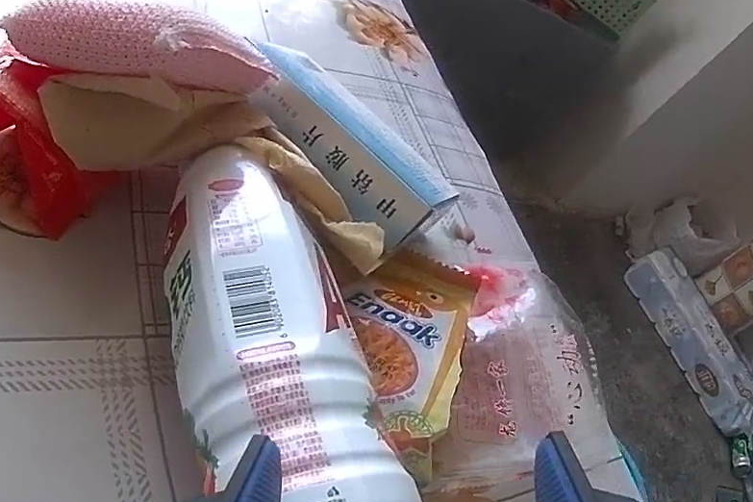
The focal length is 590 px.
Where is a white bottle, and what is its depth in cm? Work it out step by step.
Position in the image: (264, 347)
Edge pixels: (182, 402), (353, 335)
Size in pixels = sqrt((353 - 182)^2 + (402 - 335)^2) = 184 px
True size: about 5.7 cm
Distance = focal length * true size / size in pixels = 590 * 5.7 / 184 = 18.3 cm
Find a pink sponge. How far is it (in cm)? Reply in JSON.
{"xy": [78, 35], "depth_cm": 17.6}
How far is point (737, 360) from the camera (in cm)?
138.4
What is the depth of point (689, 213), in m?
1.462
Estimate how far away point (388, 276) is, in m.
0.279
